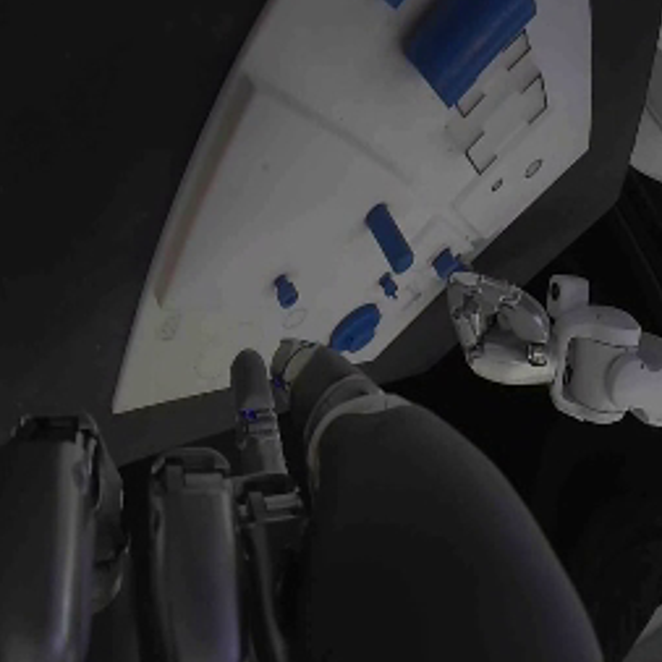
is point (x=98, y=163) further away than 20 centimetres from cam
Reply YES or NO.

NO

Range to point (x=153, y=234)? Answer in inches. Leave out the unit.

6

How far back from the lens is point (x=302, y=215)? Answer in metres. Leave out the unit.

0.19

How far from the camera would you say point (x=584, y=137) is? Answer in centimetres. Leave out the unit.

32

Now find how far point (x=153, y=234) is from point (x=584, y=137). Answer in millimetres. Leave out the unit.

421

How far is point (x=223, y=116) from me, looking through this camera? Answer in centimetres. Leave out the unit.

14

